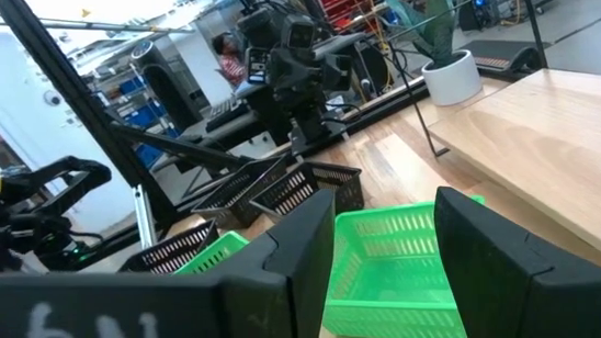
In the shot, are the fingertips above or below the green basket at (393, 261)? Above
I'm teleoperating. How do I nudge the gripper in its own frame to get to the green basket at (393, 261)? Right: 3.2 centimetres; down: 18.2 centimetres; forward: 19.5 centimetres
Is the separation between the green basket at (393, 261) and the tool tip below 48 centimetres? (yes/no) Yes
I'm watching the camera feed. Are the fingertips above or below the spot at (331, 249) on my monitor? Above
